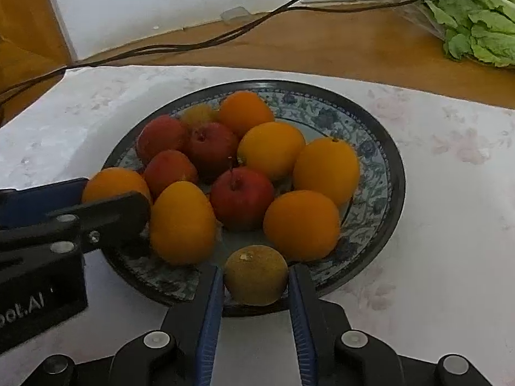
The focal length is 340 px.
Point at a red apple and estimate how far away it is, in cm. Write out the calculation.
Pixel: (243, 193)
Edges: (225, 227), (254, 170)
Apparent span = √((254 − 225)² + (227 − 170)²) = 64 px
True span ≈ 2.9 cm
Distance = focal length × true span ÷ apparent span = 340 × 2.9 ÷ 64 = 15.4 cm
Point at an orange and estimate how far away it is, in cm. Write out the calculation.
Pixel: (301, 223)
Edges: (263, 227), (339, 225)
Apparent span = √((339 − 263)² + (227 − 225)²) = 76 px
True span ≈ 3.3 cm
Distance = focal length × true span ÷ apparent span = 340 × 3.3 ÷ 76 = 14.8 cm
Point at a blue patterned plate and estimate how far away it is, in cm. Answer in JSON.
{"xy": [319, 111], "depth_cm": 22.2}
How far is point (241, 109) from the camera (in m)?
0.192
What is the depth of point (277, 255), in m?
0.121
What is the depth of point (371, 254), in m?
0.136
